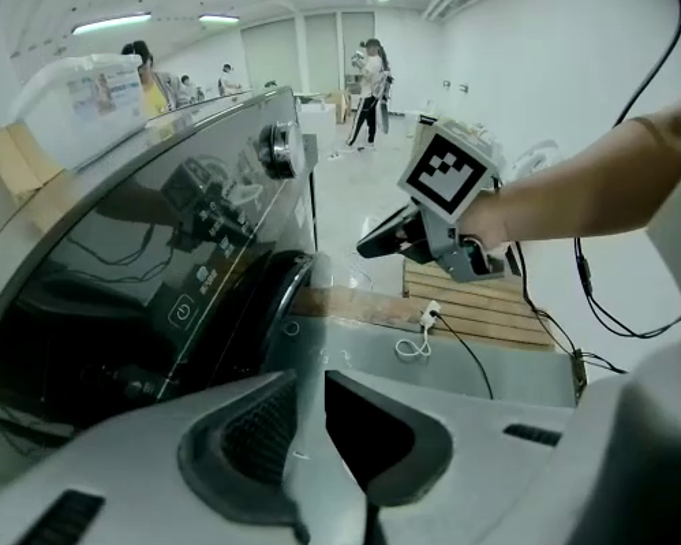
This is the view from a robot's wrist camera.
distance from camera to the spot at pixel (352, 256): 1.56 metres.
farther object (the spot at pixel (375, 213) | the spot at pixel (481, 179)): The spot at pixel (375, 213).
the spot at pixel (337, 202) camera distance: 1.99 metres.
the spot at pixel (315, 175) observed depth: 2.32 metres.
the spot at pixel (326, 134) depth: 2.75 metres.
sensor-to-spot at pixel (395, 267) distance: 1.51 metres.
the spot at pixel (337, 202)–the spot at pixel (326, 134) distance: 1.58 metres.
